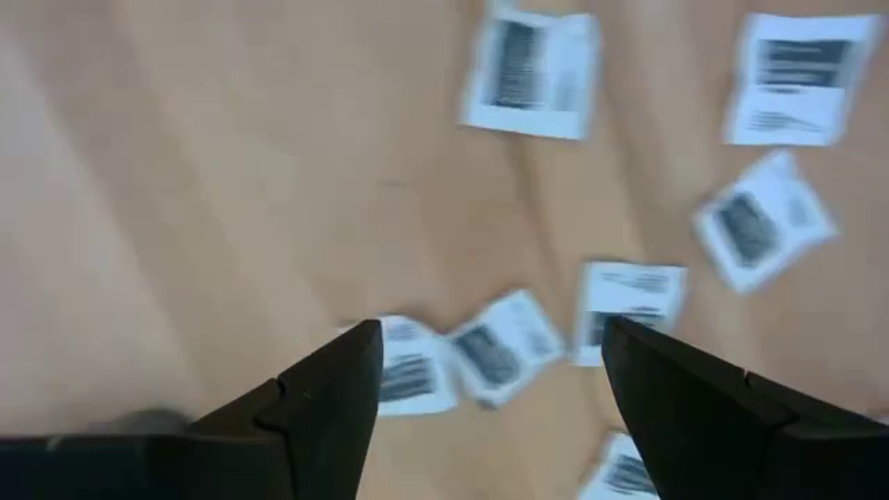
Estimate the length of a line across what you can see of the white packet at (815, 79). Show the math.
Real size ≈ 5.6 cm
Opposite edges: (736, 78), (860, 80)
Apparent size = √((860 - 736)² + (80 - 78)²) = 124 px
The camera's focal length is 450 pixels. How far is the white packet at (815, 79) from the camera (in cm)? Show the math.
Depth = focal length · real size / apparent size = 450 · 5.6 / 124 = 20.3 cm
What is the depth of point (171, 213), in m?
0.21
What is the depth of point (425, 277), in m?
0.22
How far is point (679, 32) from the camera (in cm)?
19.5
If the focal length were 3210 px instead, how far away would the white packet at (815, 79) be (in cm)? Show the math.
Depth = focal length · real size / apparent size = 3210 · 5.6 / 124 = 145.0 cm
